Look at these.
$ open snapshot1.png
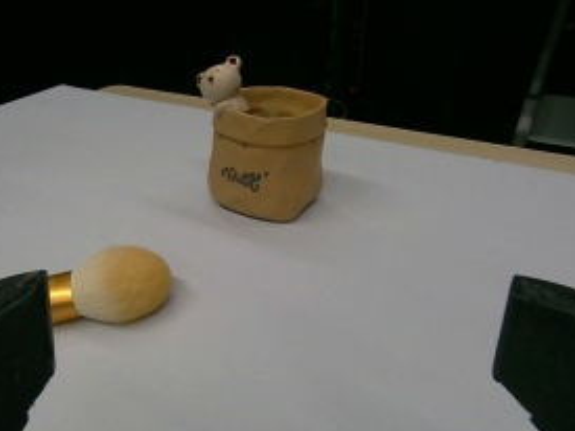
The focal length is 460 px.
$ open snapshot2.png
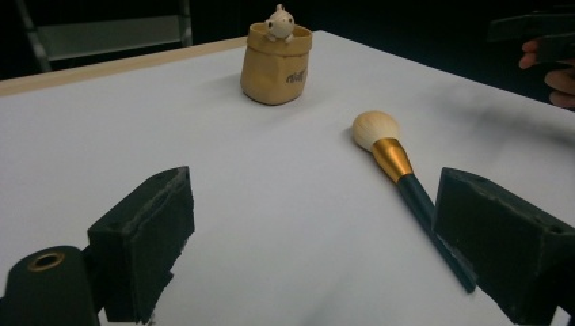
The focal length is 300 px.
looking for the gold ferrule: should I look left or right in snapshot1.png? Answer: left
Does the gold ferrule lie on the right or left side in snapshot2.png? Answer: right
